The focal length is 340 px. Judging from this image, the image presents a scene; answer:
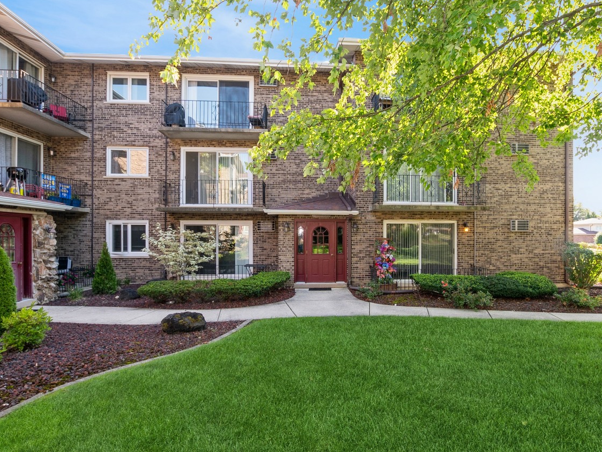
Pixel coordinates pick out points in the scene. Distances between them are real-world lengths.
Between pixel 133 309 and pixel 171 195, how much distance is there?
4.84 metres

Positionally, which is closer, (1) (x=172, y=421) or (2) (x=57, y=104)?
(1) (x=172, y=421)

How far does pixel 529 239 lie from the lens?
37.7 ft

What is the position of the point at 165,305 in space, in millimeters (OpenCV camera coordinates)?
(-3644, 2159, 10092)

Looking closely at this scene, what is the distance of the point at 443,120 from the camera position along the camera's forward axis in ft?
17.7

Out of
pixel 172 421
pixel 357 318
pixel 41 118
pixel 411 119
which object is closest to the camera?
pixel 172 421

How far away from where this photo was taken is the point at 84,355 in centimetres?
616

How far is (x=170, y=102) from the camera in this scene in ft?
43.0

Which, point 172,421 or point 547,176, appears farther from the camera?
point 547,176

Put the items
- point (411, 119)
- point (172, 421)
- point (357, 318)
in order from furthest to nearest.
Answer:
point (357, 318)
point (411, 119)
point (172, 421)

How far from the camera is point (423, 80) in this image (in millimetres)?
4369

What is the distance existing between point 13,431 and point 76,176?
37.5 ft

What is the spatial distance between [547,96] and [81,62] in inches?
579

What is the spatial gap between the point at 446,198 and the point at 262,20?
9335 millimetres

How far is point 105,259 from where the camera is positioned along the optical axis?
11888mm

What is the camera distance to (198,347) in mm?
6185

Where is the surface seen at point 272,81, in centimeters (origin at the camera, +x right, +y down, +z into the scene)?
(-93, -514, 1230)

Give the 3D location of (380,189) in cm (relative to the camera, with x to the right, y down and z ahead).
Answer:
(284, -128, 1165)

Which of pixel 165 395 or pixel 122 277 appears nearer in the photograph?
pixel 165 395

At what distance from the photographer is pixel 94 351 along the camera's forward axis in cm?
636

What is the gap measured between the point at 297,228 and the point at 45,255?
754cm

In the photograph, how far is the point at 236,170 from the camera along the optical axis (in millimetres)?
13116

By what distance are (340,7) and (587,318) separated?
842cm
